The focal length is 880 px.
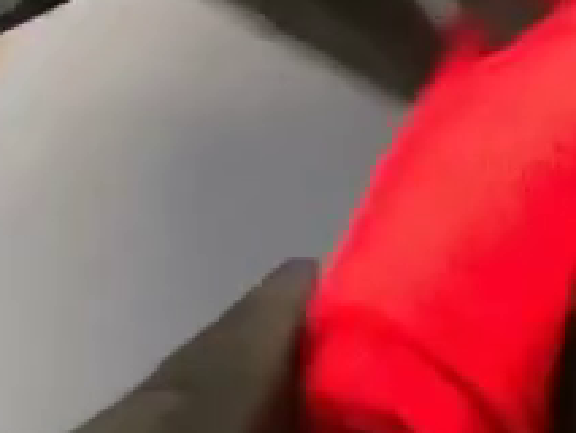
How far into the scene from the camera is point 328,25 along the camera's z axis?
0.380 feet

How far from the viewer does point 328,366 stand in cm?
8.4

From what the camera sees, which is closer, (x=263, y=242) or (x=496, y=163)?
(x=496, y=163)

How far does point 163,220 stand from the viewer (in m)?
0.15

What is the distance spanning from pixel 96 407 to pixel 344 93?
6.1 cm

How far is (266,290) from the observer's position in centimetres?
9.4

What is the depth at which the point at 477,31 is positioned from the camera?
0.337 feet

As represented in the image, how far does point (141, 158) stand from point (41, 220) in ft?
0.08

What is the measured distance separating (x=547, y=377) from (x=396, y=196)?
24mm

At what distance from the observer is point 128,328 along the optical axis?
14.2 cm

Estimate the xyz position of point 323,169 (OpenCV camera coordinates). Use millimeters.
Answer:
(6, -7, 132)

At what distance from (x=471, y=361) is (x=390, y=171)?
0.075ft

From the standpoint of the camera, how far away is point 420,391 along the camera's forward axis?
0.272 ft

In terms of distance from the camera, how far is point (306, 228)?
0.425 ft

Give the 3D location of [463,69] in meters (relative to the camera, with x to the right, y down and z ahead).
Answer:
(0.021, -0.017, 0.100)

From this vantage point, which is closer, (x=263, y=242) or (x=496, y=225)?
(x=496, y=225)

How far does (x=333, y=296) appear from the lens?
0.288 feet

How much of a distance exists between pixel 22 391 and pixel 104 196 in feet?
0.12

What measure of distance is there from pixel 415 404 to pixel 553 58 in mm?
40

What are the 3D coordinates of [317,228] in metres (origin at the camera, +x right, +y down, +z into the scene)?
(0.005, 0.002, 0.128)
